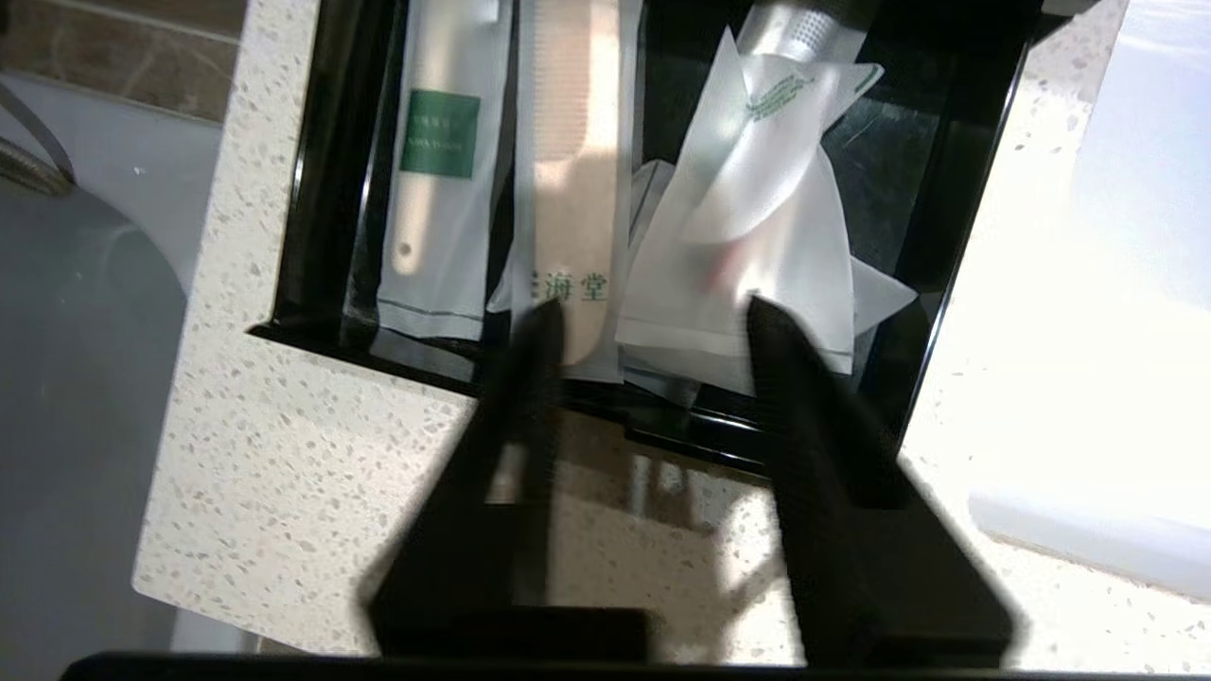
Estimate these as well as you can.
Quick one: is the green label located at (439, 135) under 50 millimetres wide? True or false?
True.

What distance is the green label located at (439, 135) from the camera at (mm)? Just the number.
213

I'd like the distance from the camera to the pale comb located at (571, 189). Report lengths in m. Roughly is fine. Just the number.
0.20

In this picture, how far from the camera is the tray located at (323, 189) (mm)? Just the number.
216

